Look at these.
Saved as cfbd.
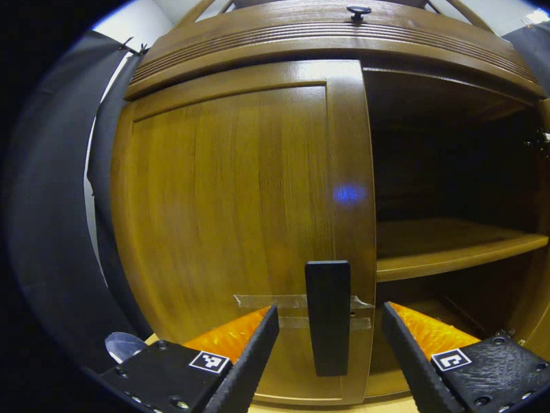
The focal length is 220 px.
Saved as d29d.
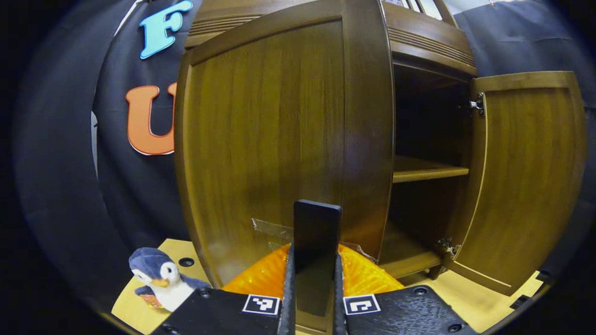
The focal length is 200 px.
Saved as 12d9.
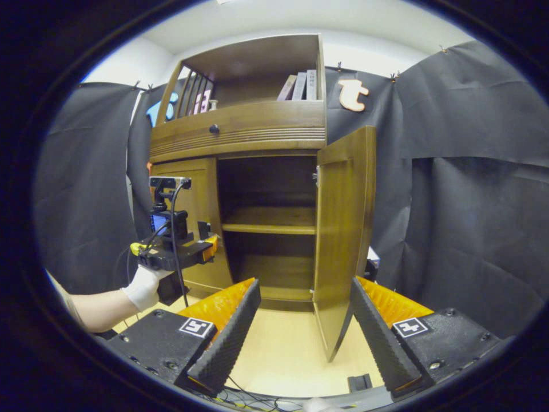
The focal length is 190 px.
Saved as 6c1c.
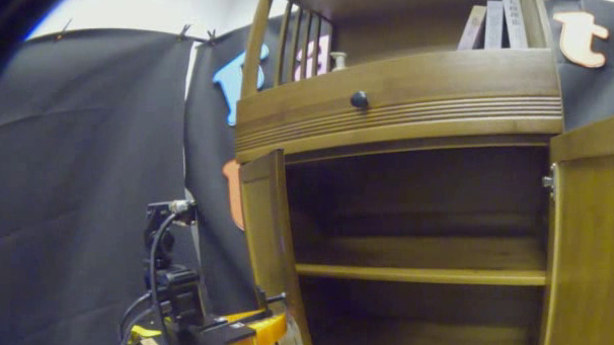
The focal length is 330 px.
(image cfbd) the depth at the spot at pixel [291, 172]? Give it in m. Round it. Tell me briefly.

Around 0.16 m.

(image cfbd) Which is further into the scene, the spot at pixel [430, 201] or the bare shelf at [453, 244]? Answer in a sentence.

The spot at pixel [430, 201] sits farther back.

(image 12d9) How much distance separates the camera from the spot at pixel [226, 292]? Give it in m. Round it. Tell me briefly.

Estimated at 0.12 m.

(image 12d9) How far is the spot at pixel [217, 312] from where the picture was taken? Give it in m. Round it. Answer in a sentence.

The camera is 0.09 m from the spot at pixel [217, 312].

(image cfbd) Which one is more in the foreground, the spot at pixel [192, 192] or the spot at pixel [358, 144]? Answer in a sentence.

It looks like the spot at pixel [358, 144] is nearer.

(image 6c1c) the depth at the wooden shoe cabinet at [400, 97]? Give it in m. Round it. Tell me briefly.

Approximately 0.46 m.

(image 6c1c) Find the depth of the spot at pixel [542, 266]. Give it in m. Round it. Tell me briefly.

Close to 0.37 m.

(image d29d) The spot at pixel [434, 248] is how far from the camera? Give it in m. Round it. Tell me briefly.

Estimated at 0.41 m.

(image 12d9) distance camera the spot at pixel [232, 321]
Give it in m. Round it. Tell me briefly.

About 0.08 m.

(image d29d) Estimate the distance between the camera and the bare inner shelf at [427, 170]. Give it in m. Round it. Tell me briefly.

Roughly 0.32 m from the viewpoint.

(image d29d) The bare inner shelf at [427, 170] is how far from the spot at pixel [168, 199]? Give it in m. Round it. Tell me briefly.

Somewhere around 0.79 m.

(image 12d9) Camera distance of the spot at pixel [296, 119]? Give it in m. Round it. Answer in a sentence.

I'd say 0.40 m.

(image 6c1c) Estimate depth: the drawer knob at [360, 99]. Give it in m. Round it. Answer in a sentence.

That's 0.48 m.

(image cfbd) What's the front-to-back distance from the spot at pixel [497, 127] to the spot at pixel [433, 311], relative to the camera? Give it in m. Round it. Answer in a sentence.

The spot at pixel [433, 311] is farther by 0.19 m.

